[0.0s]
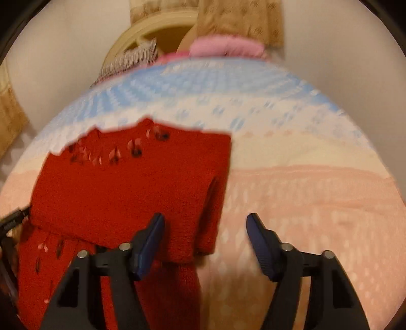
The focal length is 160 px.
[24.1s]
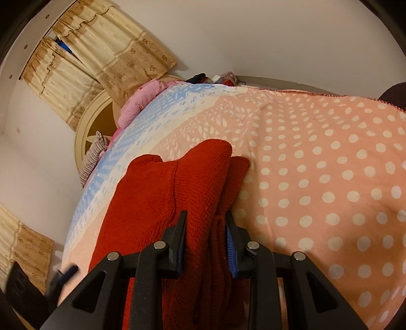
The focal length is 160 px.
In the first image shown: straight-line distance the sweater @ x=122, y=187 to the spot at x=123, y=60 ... 1.472 m
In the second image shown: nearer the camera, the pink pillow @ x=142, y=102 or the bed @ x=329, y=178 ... the bed
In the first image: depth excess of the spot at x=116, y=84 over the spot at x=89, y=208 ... 0.500 m
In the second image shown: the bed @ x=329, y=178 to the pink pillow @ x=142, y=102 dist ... 1.378 m
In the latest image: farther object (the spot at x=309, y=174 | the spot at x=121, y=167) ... the spot at x=121, y=167
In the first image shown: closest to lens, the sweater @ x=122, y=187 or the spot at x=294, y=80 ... the sweater @ x=122, y=187
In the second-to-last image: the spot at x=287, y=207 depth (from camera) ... 0.146 m
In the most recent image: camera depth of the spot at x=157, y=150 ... 0.375 m
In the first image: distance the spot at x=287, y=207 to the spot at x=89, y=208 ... 0.220 m
